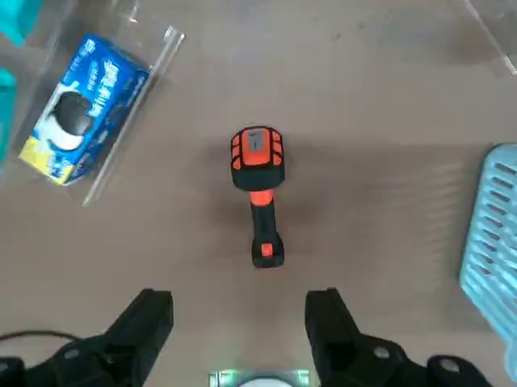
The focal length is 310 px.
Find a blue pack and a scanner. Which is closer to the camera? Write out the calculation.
Blue pack: at (85, 110), depth ≈ 36.1 cm
Scanner: at (261, 193), depth ≈ 40.3 cm
Compare the depths: 36.1 < 40.3
Answer: blue pack
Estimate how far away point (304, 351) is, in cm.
59.4
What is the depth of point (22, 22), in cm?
30.5
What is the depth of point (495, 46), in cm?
41.6
